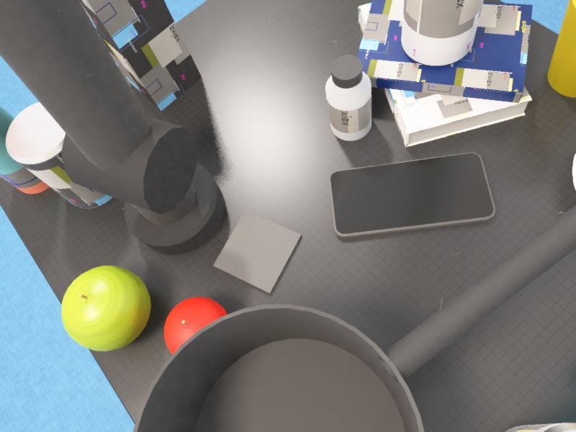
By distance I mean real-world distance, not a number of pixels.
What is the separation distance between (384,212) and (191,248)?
20.1 cm

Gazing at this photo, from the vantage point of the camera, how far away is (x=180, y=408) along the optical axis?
402 mm

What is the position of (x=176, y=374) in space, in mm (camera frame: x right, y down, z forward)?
(-85, 121, 374)

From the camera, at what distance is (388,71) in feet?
1.697

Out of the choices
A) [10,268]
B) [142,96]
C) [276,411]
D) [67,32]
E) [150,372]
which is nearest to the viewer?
[67,32]

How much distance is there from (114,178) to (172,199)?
0.182 ft

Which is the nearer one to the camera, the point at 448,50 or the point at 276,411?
the point at 276,411

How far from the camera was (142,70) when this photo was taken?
0.540m

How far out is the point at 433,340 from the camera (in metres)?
0.327

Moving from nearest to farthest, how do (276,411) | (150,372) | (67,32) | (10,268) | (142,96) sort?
(67,32)
(276,411)
(150,372)
(142,96)
(10,268)

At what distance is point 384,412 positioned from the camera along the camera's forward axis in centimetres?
42.0

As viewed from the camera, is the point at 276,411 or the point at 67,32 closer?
the point at 67,32

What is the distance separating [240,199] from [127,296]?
0.524ft

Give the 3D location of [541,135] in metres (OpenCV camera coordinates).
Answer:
(0.262, -0.083, 0.504)

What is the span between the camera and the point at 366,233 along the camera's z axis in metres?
0.485

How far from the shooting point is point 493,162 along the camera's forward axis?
0.501 metres

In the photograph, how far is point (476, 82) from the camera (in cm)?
49.4

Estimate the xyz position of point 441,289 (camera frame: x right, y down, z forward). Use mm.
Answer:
(144, 69, 458)

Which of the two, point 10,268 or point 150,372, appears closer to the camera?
point 150,372

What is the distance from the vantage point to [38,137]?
1.542 ft

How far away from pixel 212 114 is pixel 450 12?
0.937ft

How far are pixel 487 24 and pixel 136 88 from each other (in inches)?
16.55

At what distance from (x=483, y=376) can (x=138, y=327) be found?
12.28 inches
